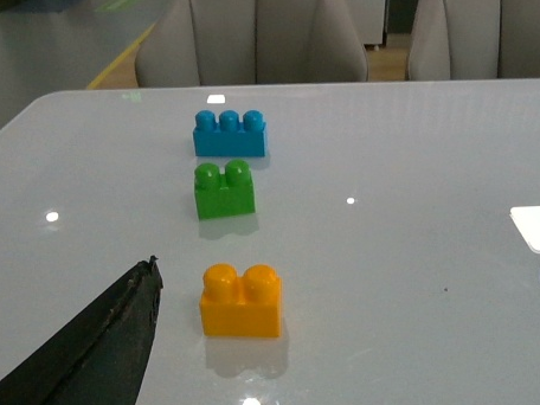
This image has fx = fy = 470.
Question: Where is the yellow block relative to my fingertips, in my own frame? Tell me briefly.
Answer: Head 2.0 inches to the left, 8.5 inches down and 7.2 inches forward.

